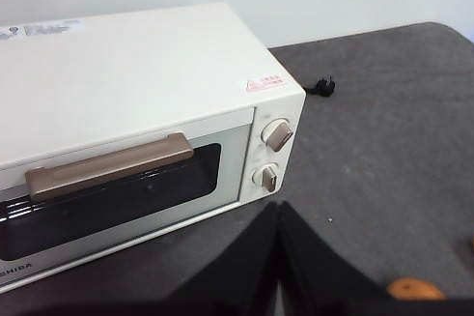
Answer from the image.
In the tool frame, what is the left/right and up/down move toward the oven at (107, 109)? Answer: left 6.2 inches and down 2.2 inches
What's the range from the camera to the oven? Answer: 16.0 inches
